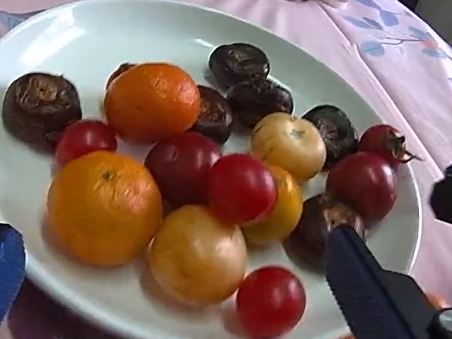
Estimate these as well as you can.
Edge to edge, how wide is the large orange mandarin at pixel x=105, y=204? No need to be exact. I'd put it at 2 inches.
ok so the small red tomato at pixel x=270, y=299 and the white plate, which one is further away from the camera in this shot Probably the white plate.
Please tell me the depth of the large orange mandarin at pixel x=105, y=204 as seen from the camera. No need to be exact. Estimated at 6 inches.
